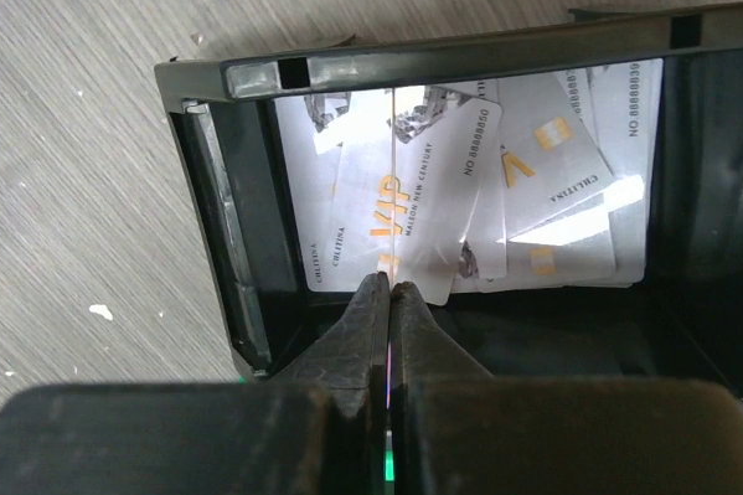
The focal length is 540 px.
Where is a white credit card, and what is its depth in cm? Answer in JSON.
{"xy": [556, 171], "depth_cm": 19.0}
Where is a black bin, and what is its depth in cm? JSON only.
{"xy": [695, 324], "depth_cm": 17.8}
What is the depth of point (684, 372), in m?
0.17
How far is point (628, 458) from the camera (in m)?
0.03
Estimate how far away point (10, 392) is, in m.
0.26
